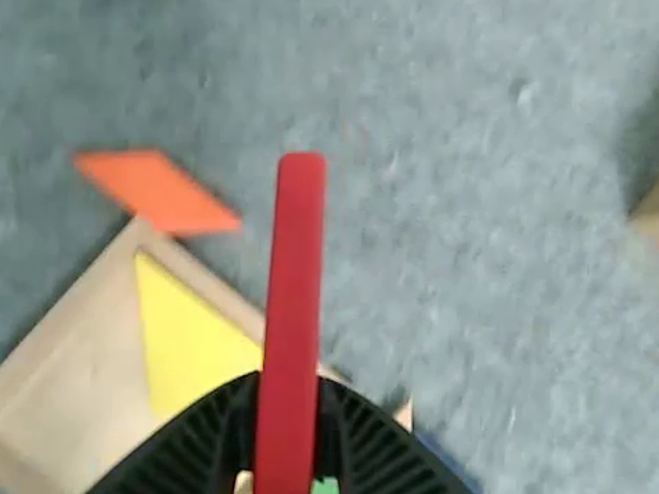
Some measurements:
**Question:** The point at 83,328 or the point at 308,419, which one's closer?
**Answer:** the point at 308,419

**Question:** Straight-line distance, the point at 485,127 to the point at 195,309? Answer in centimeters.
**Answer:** ~15.4 centimetres

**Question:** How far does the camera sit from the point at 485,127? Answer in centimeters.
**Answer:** ~29.0 centimetres

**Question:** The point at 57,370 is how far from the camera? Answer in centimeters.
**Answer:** ~25.8 centimetres

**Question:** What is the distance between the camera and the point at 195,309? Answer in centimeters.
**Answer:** ~25.9 centimetres

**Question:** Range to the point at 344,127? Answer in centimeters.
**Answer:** ~28.3 centimetres

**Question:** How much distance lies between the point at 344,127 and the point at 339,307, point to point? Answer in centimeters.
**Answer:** ~8.1 centimetres

